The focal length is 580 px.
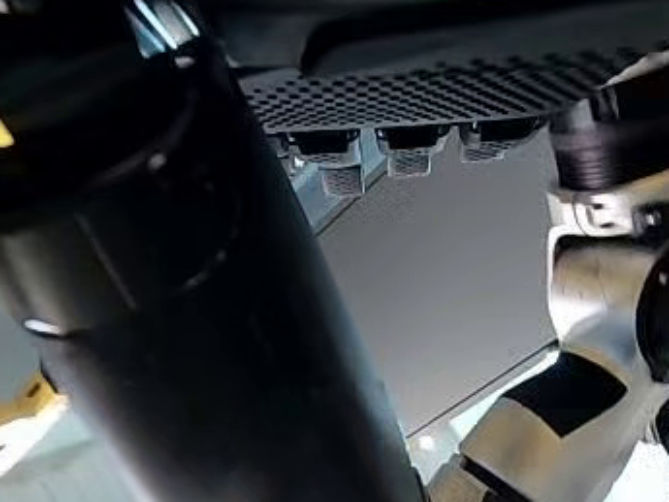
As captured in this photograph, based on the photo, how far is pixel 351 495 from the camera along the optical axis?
65mm

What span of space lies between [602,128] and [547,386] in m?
0.143

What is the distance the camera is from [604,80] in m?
0.072

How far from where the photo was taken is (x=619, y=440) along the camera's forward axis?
12.30 inches

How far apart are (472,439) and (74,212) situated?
0.321 m

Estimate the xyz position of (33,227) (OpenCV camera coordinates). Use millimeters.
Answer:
(-25, -2, 50)

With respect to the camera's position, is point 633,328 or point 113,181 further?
point 633,328

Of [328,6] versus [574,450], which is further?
[574,450]

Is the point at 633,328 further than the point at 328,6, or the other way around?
the point at 633,328

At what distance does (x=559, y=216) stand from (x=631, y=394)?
4.42 inches

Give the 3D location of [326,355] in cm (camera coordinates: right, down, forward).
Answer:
(-0.1, 1.1, 6.1)

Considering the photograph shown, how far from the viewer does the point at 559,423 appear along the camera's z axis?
31.2 cm

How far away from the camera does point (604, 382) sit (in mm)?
317

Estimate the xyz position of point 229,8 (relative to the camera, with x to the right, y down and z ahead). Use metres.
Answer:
(-0.009, -0.021, 0.055)

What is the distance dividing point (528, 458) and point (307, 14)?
30.6cm

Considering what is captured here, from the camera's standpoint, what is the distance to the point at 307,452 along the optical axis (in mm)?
61

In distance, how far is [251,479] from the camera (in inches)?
2.39

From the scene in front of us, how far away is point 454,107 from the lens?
82 millimetres

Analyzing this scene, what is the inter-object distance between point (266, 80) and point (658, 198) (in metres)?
0.307

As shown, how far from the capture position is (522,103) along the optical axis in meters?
0.079
